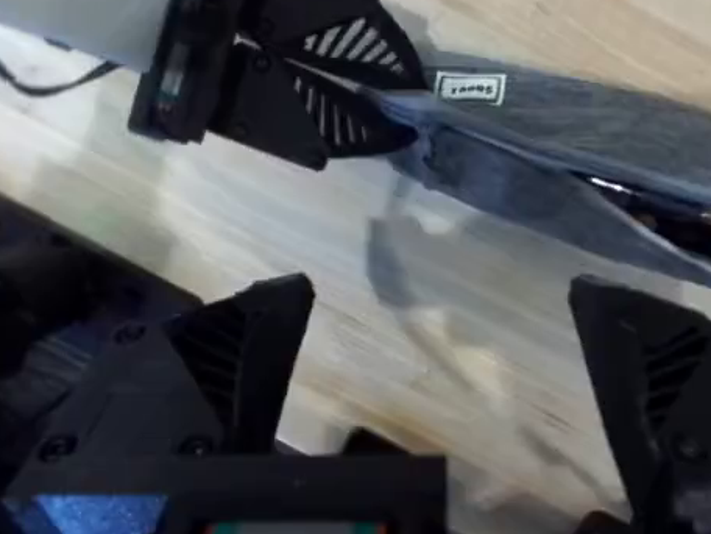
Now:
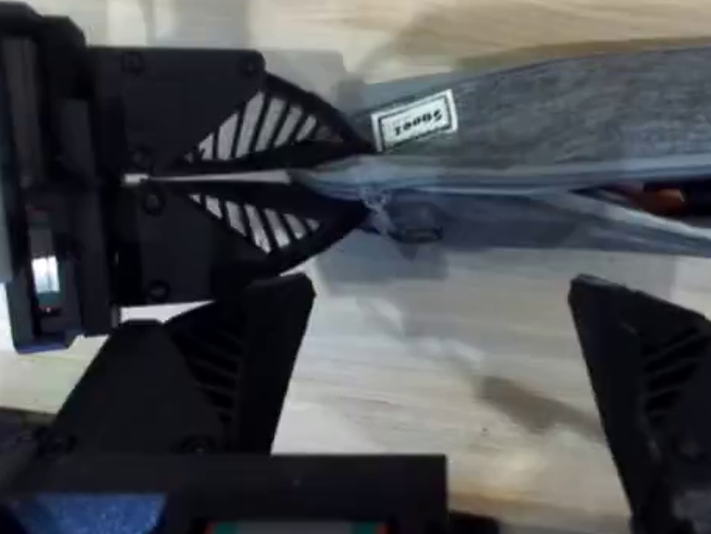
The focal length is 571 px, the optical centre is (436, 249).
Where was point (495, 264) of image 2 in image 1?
[487, 235]
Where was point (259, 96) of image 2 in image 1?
[362, 21]
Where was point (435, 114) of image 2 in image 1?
[487, 88]
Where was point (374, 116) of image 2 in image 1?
[439, 73]
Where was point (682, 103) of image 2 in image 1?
[675, 141]
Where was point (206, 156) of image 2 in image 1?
[307, 48]
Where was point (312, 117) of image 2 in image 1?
[393, 54]
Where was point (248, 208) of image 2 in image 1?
[322, 97]
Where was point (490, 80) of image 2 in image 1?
[538, 79]
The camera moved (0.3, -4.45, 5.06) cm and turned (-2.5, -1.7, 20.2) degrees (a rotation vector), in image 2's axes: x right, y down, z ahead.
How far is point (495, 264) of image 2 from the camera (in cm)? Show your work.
Same point in image 1: (487, 235)
Lens distortion: small
With the camera's turn undone = (487, 235) rotated by (2.5, 1.7, -20.2) degrees = (492, 191)
Disparity in y = 191 − 264 = -73 px
Pixels from centre = 191 − 249 = -58 px
Depth = (focal length × move down − pixels from centre × move ahead) / disparity = (571 × (-4.45) − (-58) × 5.06) / (-73) = (-2540.95 − (-293.48)) / (-73) = -2247.47 / (-73) = 30.8 cm
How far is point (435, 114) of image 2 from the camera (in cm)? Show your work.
Same point in image 1: (487, 88)
Lens distortion: small
With the camera's turn undone = (487, 88) rotated by (2.5, 1.7, -20.2) degrees = (440, 50)
Disparity in y = 50 − 114 = -64 px
Pixels from centre = 50 − 249 = -199 px
Depth = (focal length × move down − pixels from centre × move ahead) / disparity = (571 × (-4.45) − (-199) × 5.06) / (-64) = (-2540.95 − (-1006.94)) / (-64) = -1534.01 / (-64) = 24.0 cm
